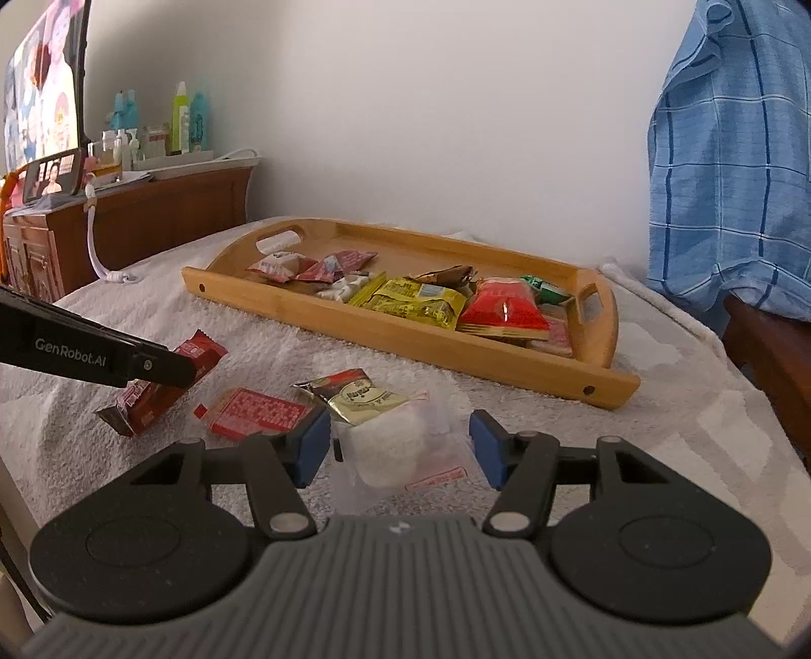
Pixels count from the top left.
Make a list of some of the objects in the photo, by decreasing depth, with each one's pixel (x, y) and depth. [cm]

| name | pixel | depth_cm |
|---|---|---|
| blue bottle | [198, 108] | 69.7 |
| yellow bottle | [180, 117] | 66.1 |
| blue bottle | [131, 119] | 59.8 |
| blue bottle | [116, 120] | 56.6 |
| red snack packet | [332, 268] | 33.1 |
| green snack packet | [545, 292] | 32.5 |
| gold snack packet | [457, 277] | 31.9 |
| pink snack packet | [281, 266] | 31.8 |
| yellow snack packet | [435, 305] | 26.6 |
| red snack packet | [498, 302] | 25.8 |
| wooden tray | [588, 377] | 20.9 |
| red snack packet | [237, 413] | 19.3 |
| red snack packet | [141, 402] | 16.4 |

